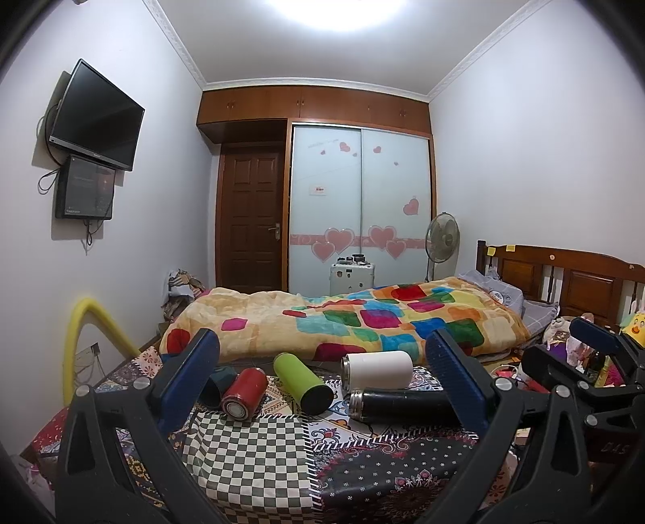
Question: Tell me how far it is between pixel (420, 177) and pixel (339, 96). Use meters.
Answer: 1.23m

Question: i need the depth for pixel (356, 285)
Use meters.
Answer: 2.02m

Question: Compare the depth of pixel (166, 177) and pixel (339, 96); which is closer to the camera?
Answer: pixel (166, 177)

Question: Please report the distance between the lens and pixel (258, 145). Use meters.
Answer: 2.82m

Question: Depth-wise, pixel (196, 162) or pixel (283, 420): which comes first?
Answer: pixel (283, 420)

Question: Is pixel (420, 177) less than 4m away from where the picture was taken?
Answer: yes

